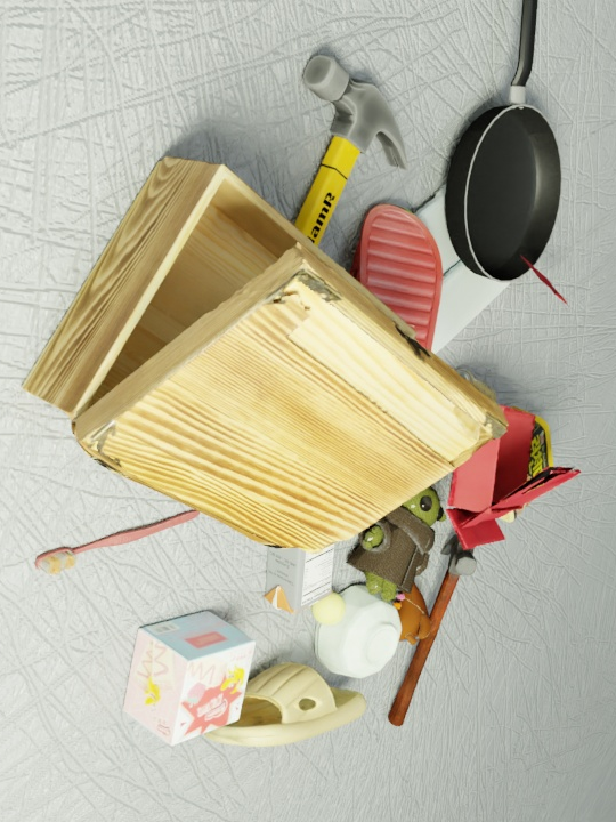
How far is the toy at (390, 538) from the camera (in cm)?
129.4
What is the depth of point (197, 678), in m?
1.016
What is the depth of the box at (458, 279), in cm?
124.7
